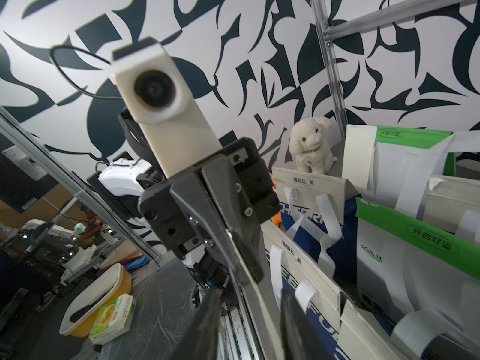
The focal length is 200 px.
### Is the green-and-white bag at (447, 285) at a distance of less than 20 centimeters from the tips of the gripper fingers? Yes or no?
no

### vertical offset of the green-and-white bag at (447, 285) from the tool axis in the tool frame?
11.5 centimeters down

